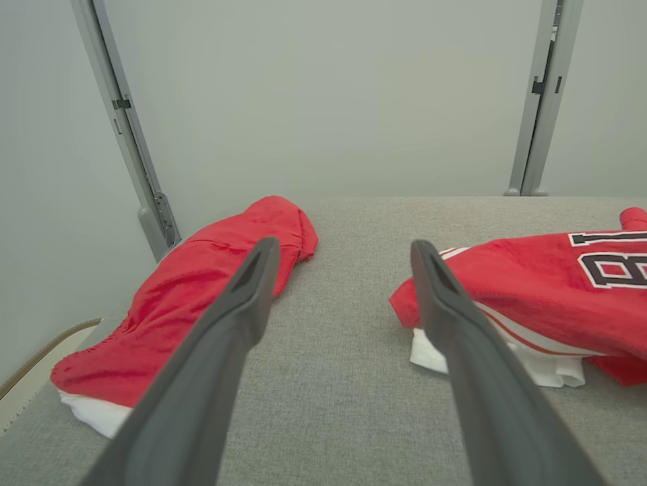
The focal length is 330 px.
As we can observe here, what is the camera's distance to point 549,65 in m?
0.669

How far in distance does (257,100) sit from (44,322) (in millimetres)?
628

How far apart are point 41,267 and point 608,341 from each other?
2.543 ft

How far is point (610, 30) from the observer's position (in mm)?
608

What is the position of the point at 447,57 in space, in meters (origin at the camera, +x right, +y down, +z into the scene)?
(0.269, -0.405, 0.687)

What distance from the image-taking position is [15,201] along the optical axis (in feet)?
1.757

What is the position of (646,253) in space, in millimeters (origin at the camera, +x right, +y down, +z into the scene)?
(214, 7, 204)

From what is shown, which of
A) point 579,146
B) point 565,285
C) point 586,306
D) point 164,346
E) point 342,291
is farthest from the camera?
point 579,146

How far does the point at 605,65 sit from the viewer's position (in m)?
0.640

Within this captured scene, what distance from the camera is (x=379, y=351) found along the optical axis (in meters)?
0.253

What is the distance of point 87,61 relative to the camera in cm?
65.6

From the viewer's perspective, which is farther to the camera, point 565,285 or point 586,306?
point 565,285

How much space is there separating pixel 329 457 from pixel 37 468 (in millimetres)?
192

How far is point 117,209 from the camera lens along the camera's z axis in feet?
2.478

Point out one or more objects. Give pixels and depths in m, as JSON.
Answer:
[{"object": "red garment", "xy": [631, 298], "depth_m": 0.201}]

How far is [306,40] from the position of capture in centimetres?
71.2

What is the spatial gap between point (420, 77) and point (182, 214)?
75.1 cm
